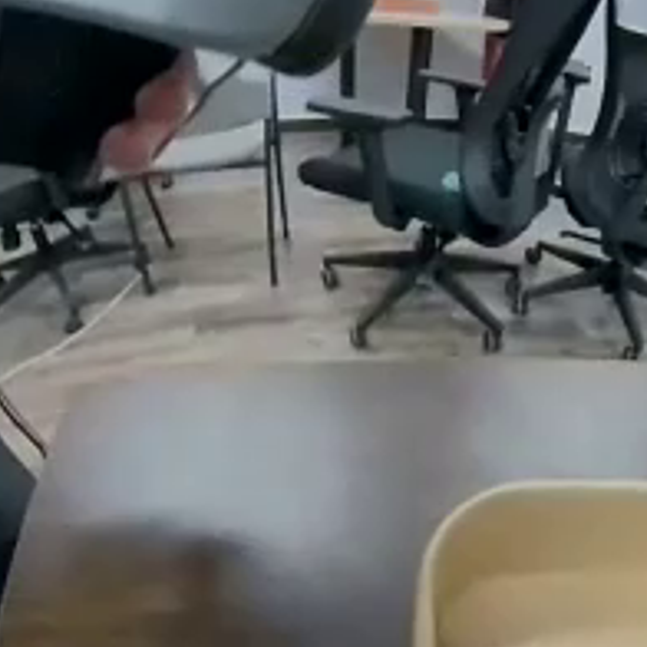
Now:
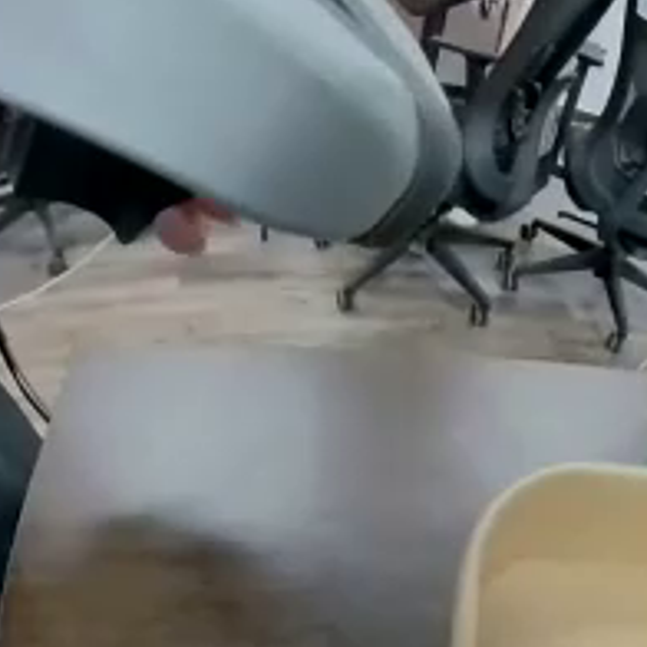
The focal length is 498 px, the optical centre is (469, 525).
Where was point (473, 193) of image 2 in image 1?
[475, 219]
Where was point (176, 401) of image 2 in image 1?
[176, 425]
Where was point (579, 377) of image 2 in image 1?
[604, 372]
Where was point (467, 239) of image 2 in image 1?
[473, 267]
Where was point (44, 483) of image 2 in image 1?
[39, 516]
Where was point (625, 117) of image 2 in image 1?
[617, 129]
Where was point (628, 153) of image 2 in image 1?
[624, 165]
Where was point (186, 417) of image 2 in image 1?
[186, 441]
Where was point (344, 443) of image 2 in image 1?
[357, 456]
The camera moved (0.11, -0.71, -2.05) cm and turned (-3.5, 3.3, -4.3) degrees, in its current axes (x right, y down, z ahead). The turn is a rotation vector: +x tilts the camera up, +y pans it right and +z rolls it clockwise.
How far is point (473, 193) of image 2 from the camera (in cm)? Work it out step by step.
Same point in image 1: (475, 219)
Lens distortion: too large to triangulate
Depth ≈ 111.3 cm
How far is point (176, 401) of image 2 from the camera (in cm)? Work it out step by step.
Same point in image 1: (176, 425)
Lens distortion: too large to triangulate
Depth ≈ 19.1 cm
